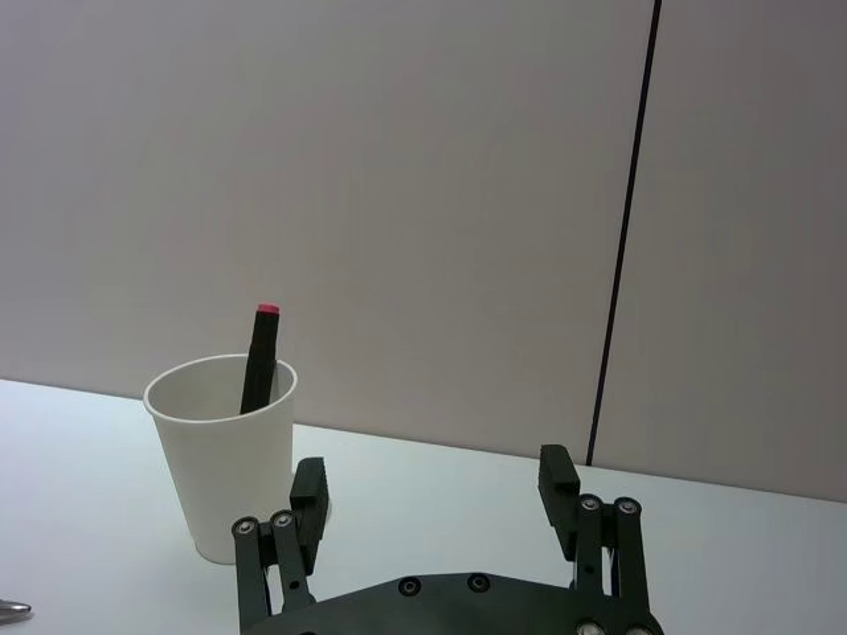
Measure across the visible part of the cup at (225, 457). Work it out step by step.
Real size ≈ 7.3 cm
Edges: (172, 476), (291, 434)
Size in the image = √((291 - 172)² + (476 - 434)²) = 126 px
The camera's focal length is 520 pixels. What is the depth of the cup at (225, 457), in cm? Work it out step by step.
Distance = focal length × real size / size in the image = 520 × 7.3 / 126 = 30.1 cm
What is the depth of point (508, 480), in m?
0.416
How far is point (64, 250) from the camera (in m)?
0.479
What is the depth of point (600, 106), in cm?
34.6
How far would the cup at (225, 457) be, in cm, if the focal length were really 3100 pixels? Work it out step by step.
Distance = focal length × real size / size in the image = 3100 × 7.3 / 126 = 179.6 cm
